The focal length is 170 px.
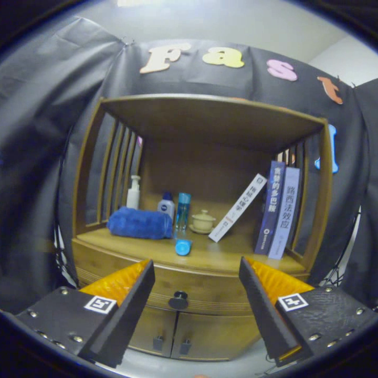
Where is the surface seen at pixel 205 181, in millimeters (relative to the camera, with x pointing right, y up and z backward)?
(63, 34, -661)

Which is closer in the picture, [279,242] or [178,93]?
[279,242]

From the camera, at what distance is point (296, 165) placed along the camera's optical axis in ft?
1.41

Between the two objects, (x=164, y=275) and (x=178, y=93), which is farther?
(x=178, y=93)

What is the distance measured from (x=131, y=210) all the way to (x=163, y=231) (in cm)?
13.0

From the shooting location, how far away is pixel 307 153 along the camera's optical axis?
0.38m

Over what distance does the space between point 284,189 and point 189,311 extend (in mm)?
374

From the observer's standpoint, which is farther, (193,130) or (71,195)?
(71,195)

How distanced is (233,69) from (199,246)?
1045 millimetres

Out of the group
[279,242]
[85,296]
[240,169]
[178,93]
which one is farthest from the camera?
[178,93]

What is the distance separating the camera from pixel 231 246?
44.1cm

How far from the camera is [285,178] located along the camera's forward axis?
360mm

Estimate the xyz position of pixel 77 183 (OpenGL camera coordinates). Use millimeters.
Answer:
(-258, 18, -340)

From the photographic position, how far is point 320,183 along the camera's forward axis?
11.68 inches

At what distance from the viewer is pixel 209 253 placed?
37.7 cm

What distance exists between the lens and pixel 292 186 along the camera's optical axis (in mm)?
347

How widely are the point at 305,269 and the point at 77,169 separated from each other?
0.58 m

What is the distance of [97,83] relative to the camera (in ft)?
2.27

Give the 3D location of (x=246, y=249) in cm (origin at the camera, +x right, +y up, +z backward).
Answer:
(15.2, -18.7, -42.0)

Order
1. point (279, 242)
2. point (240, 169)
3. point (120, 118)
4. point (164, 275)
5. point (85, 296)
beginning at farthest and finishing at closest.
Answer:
point (240, 169) → point (120, 118) → point (279, 242) → point (164, 275) → point (85, 296)

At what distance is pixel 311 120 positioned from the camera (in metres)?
0.29

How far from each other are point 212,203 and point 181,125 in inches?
13.69

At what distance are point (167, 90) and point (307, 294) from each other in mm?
961
